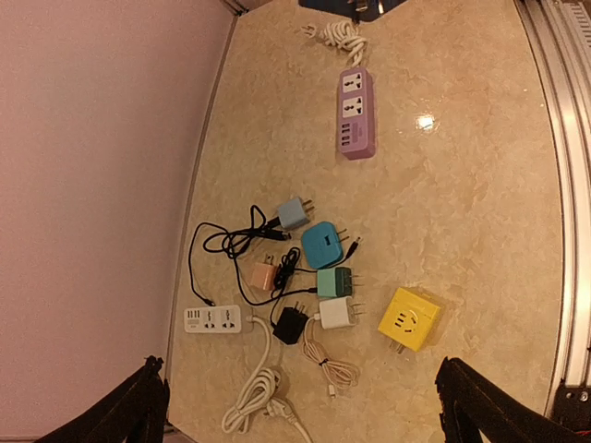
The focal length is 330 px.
To correct an aim that landed on the white plug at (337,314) when the power strip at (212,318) was the target, which way in the image should it move, left or right?
Left.
Viewed from the camera, which direction does the power strip move if it trades places with the white plug: left or right?
Right.
